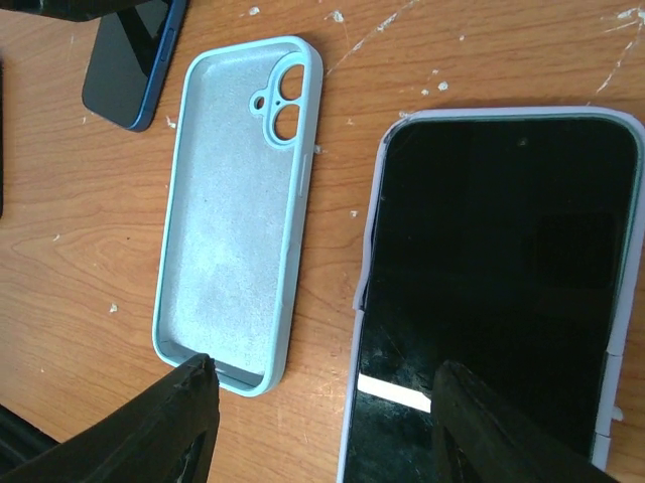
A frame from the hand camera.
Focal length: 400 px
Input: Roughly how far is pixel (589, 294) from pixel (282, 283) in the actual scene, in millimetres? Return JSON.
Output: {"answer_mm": 102}
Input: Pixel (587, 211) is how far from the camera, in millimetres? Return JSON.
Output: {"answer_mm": 105}
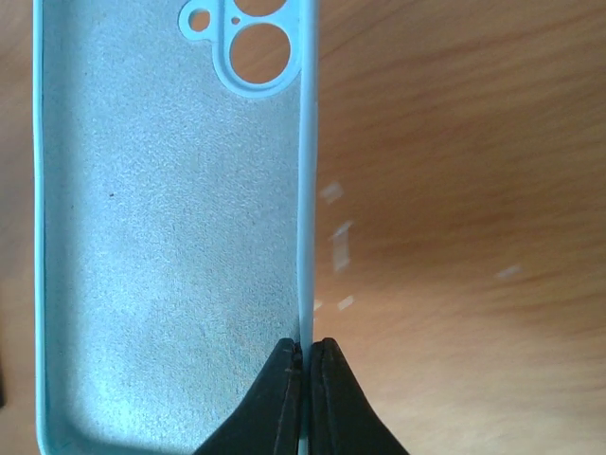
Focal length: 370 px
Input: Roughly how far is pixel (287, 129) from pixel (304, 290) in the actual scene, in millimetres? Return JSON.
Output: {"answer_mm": 37}
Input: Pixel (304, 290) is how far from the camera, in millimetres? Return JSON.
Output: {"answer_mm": 85}
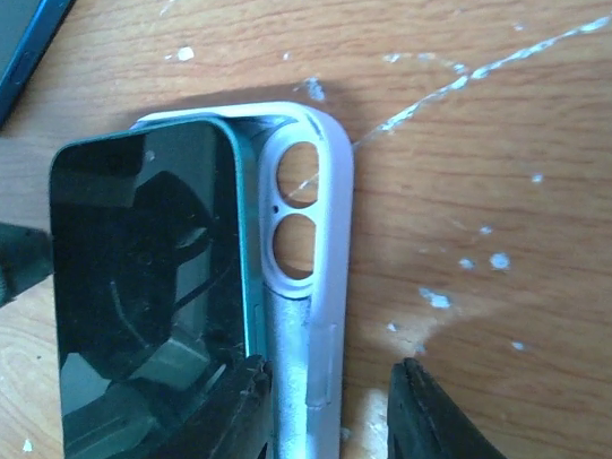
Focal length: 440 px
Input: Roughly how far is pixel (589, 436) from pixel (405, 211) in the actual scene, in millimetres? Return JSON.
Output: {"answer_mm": 54}
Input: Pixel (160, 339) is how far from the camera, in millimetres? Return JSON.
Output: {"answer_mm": 117}
